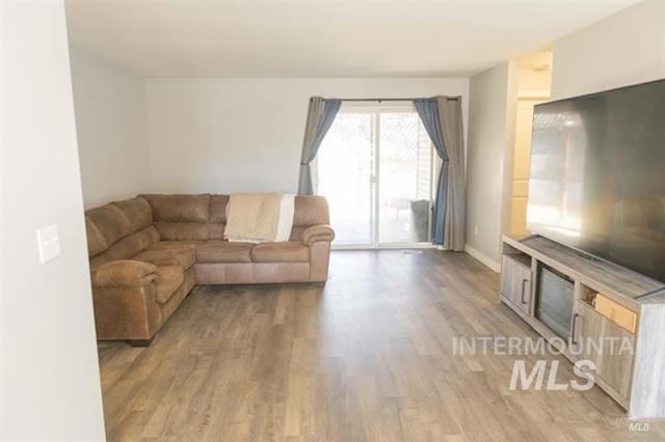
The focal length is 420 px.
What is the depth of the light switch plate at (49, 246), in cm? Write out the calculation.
Endpoints: (46, 226), (51, 260)
Actual size ≈ 11.9 cm
Size in pixels = √((51 − 46)² + (260 − 226)²) = 34 px
Distance from the camera = focal length × actual size ÷ size in pixels = 420 × 11.9 ÷ 34 = 147.0 cm
